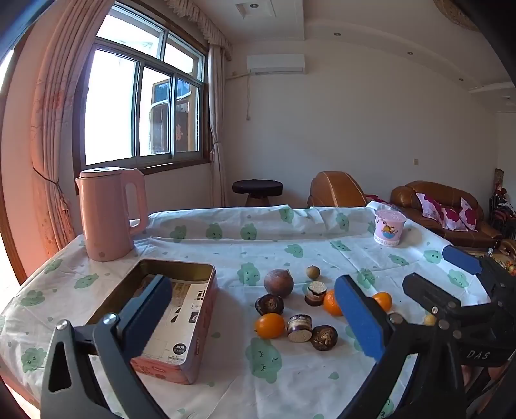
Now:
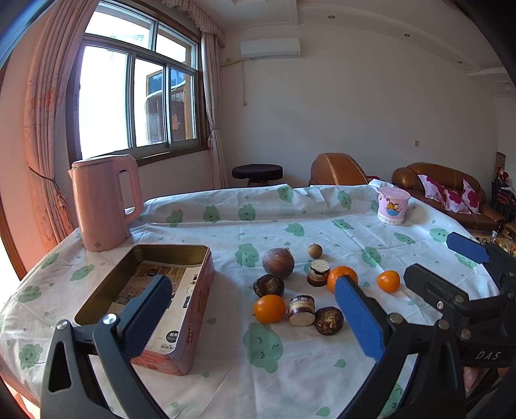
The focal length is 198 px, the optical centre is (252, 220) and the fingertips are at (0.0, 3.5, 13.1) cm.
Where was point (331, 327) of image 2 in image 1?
[326, 343]
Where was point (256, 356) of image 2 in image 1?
[257, 368]
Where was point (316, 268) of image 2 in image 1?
[314, 290]
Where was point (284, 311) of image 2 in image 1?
[283, 328]
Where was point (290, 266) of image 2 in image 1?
[289, 287]
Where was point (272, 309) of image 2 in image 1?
[273, 326]
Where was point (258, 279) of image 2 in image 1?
[259, 298]
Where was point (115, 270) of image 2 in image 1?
[122, 283]
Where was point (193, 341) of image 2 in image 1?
[200, 353]
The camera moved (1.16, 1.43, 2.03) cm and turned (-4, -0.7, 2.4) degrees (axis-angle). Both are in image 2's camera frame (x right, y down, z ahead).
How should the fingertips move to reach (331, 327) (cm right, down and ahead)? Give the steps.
In image 1: (326, 343)
Lens distortion: too large to triangulate
Depth ≈ 18.8 cm
Right of the camera ≈ 9.0 cm
Down from the camera ≈ 12.1 cm
Offset = (right, down, depth) - fingertips = (9.0, 12.1, 18.8) - (0.0, 3.5, 13.1) = (9.0, 8.6, 5.7) cm
Is that point where the fingertips would close? no
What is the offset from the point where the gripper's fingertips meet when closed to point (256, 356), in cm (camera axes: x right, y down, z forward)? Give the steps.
In image 1: (257, 368)
Lens distortion: too large to triangulate
Depth ≈ 17.6 cm
Right of the camera ≈ 0.4 cm
Down from the camera ≈ 14.7 cm
Offset = (right, down, depth) - fingertips = (0.4, 14.7, 17.6) - (0.0, 3.5, 13.1) = (0.4, 11.2, 4.5) cm
Is that point where the fingertips would close? no
